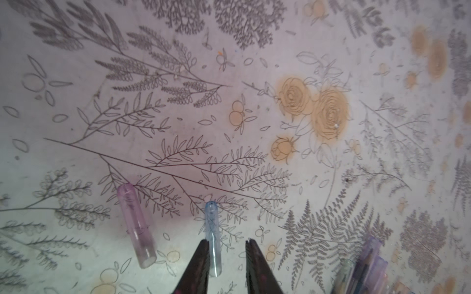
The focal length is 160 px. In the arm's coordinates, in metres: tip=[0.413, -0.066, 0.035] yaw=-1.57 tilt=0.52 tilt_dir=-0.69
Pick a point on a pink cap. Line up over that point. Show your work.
Pink cap: at (135, 223)
Spot straight below the gripper: (218, 225)
Error right in the picture ≈ -0.051 m
Error up in the picture ≈ 0.011 m
Picture right, in the arm's axes = (cos(yaw), sin(yaw)) = (cos(-1.57), sin(-1.57)) = (0.001, -1.000)
Picture up, in the arm's axes = (-sin(yaw), cos(yaw)) = (1.000, 0.001)
Move = error right × picture right + error up × picture up = -0.051 × (0.001, -1.000) + 0.011 × (1.000, 0.001) = (0.011, 0.051) m
Goal = tip + move = (0.413, -0.066) + (0.011, 0.051) = (0.424, -0.015) m
Length of the move = √(0.011² + 0.051²) = 0.052 m
Lined up to begin with (within 0.02 m)? 0.052 ≥ 0.02, so no
